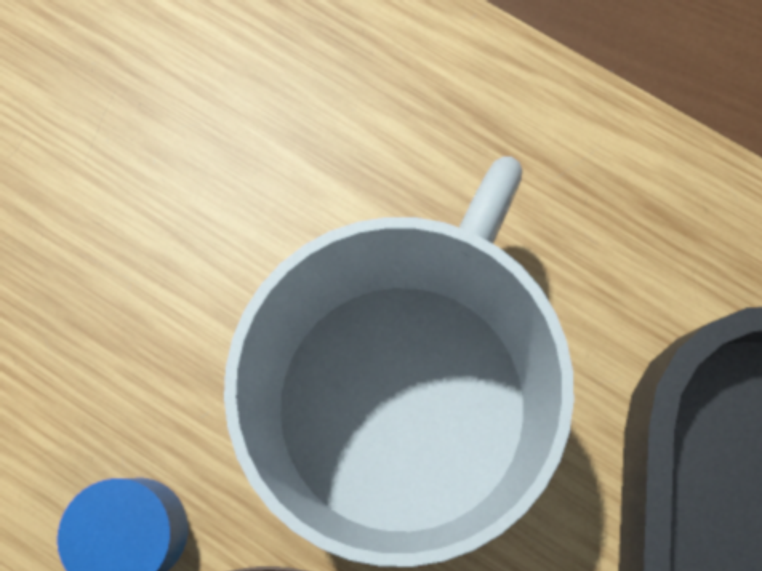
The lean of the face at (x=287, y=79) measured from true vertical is 90 deg.
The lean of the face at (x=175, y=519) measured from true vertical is 1 deg.
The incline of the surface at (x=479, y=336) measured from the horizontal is 0 deg.
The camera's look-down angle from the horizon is 77 deg.
